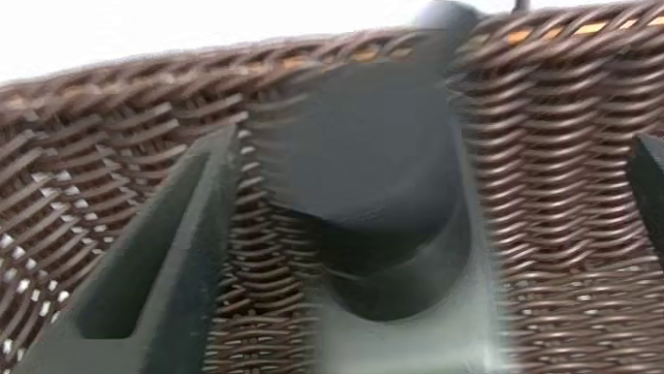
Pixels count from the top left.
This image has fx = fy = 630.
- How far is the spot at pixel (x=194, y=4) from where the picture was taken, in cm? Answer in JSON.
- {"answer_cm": 17.2}
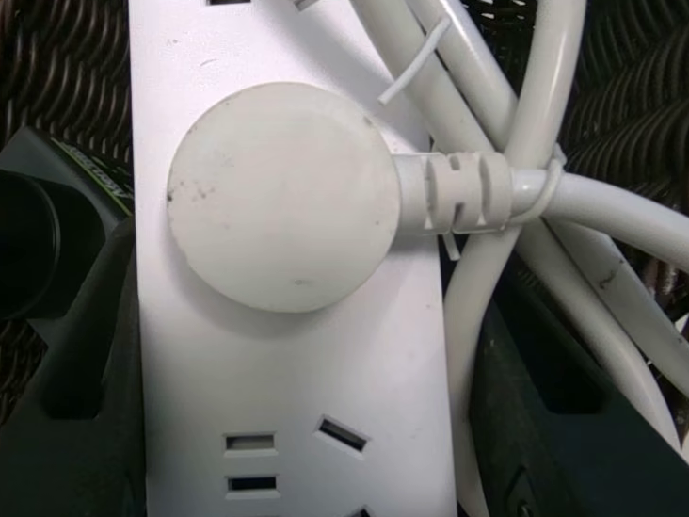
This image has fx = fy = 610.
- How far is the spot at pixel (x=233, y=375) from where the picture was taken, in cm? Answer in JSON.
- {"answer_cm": 10.0}
